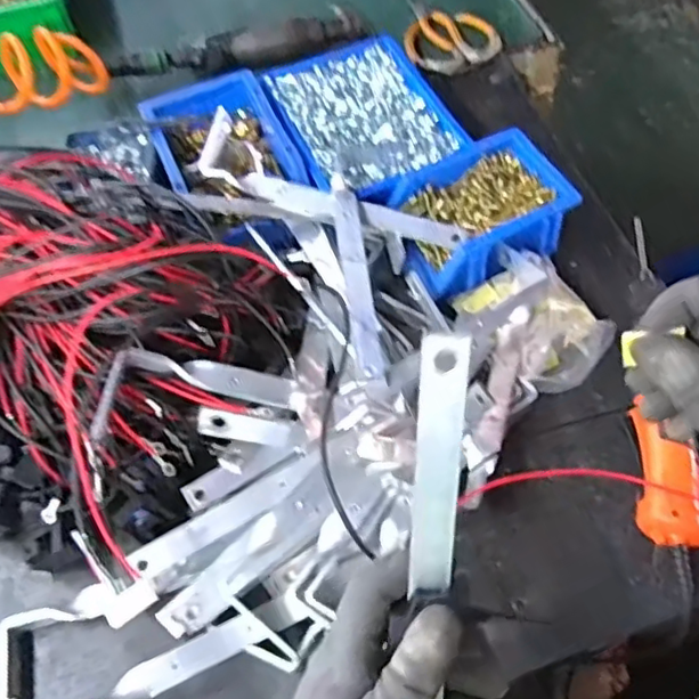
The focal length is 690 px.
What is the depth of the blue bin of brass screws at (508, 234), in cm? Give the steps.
Edge pixels: (406, 265), (578, 191)
Actual size across the line of sight ~ 16.9 cm
Size in pixels = sqrt((578 - 406)**2 + (265 - 191)**2) = 187 px
Distance from the camera = focal length * actual size / size in pixels = 690 * 16.9 / 187 = 62.4 cm
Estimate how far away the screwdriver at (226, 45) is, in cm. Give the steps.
Edge pixels: (112, 76), (363, 20)
Actual size across the line of sight ~ 29.2 cm
Size in pixels = sqrt((363 - 112)**2 + (76 - 20)**2) = 257 px
Distance from the camera = focal length * actual size / size in pixels = 690 * 29.2 / 257 = 78.4 cm
